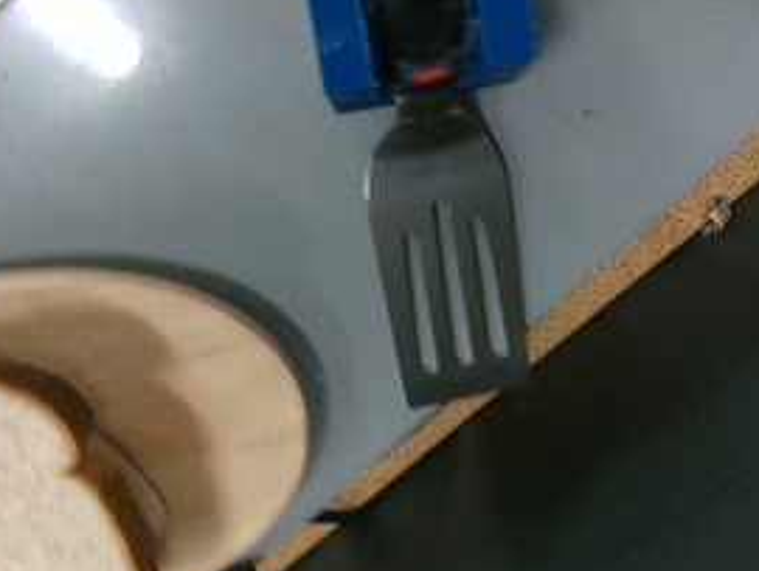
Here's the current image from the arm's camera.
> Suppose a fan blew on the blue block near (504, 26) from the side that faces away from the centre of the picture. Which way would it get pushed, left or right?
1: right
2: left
2
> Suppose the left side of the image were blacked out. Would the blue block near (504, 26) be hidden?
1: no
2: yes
1
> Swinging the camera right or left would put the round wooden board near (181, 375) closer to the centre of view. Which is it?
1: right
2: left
2
